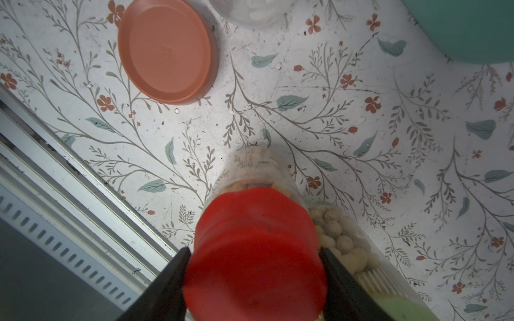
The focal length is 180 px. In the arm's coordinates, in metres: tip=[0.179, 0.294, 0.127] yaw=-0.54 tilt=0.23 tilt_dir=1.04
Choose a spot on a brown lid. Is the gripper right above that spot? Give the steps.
Brown lid: at (167, 52)
Going straight down, the gripper lands at: (256, 179)
Offset right in the image ≈ -0.078 m
Offset up in the image ≈ 0.117 m
Image right, in the arm's axes = (cos(yaw), sin(yaw)) = (cos(-0.54), sin(-0.54)) = (0.858, -0.514)
Image up, in the arm's axes = (-sin(yaw), cos(yaw)) = (0.514, 0.858)
Move = offset right × image right + offset up × image up = -0.078 × (0.858, -0.514) + 0.117 × (0.514, 0.858) = (-0.007, 0.140) m
New position = tip + move = (0.179, 0.294) + (-0.007, 0.140) = (0.172, 0.434) m
Length of the move = √((-0.007)² + 0.140²) = 0.140 m
Lined up (within 0.02 m)? 0.140 ≥ 0.02, so no
